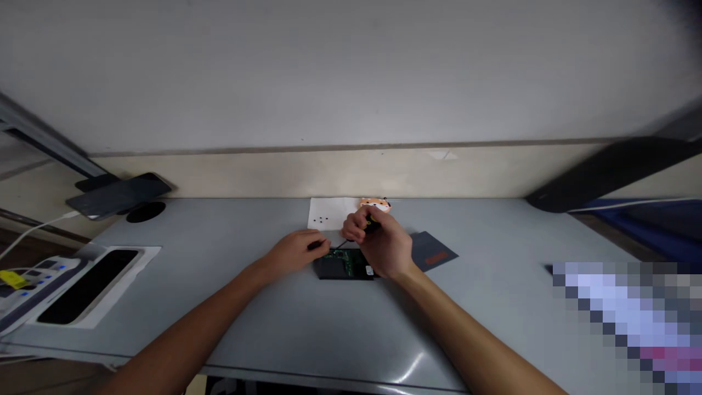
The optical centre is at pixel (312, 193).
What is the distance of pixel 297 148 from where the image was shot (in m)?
0.350

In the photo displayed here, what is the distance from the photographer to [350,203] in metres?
0.436

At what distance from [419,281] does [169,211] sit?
593mm

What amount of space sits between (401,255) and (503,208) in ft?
1.342

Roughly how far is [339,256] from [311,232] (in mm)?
81

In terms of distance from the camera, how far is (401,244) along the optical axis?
19.9cm

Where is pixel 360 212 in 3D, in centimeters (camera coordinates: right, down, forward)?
(6.6, 3.4, 23.5)

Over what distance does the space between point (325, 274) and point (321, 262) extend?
0.025 m

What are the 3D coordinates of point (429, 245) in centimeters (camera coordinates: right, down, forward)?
(21.6, 12.4, 31.5)

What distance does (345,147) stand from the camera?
0.343 m

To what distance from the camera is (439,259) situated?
289 millimetres

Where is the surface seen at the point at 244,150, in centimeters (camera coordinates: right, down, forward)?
(-13.7, -11.8, 35.0)

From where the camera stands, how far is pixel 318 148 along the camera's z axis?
13.69 inches

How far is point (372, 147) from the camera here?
0.339 m

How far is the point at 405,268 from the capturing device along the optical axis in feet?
0.670

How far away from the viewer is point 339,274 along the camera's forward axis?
11.68 inches
